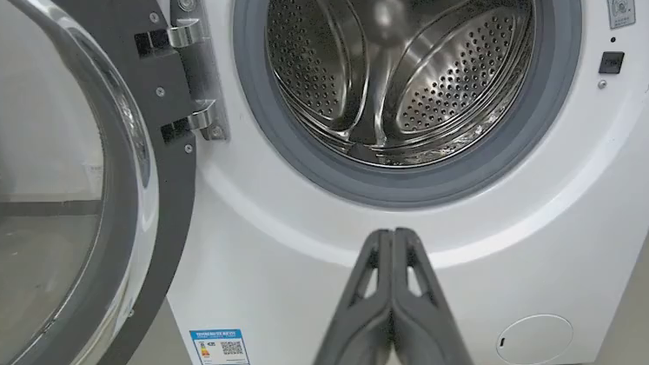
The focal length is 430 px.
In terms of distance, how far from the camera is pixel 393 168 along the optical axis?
511mm

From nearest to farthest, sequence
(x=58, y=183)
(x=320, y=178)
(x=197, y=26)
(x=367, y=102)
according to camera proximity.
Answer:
(x=58, y=183), (x=197, y=26), (x=320, y=178), (x=367, y=102)

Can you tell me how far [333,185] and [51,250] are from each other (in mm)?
259

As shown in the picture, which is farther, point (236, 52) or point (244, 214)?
point (244, 214)

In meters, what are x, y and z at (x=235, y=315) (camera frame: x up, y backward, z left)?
(-0.173, -0.564, 0.115)

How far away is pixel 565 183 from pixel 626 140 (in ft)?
0.26

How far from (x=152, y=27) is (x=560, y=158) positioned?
1.354ft

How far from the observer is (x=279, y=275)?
52.7 centimetres

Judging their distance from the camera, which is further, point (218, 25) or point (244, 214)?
point (244, 214)

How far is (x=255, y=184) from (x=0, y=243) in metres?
0.23

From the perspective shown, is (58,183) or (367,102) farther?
(367,102)

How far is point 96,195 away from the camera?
34.6cm

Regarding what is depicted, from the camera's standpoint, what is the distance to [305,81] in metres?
0.80

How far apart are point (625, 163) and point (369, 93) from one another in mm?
484

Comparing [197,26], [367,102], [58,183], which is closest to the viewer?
[58,183]

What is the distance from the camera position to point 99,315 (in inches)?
12.09

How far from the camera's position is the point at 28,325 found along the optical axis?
335 mm

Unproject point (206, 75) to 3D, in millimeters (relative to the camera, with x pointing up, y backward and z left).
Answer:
(101, -438, 111)

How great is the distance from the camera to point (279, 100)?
45.7cm

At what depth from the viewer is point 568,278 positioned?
0.50 m

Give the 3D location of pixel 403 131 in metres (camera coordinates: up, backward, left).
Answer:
(0.100, -0.839, -0.153)

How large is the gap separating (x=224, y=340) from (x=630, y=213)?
0.54 m

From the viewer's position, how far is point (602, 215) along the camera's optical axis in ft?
1.47
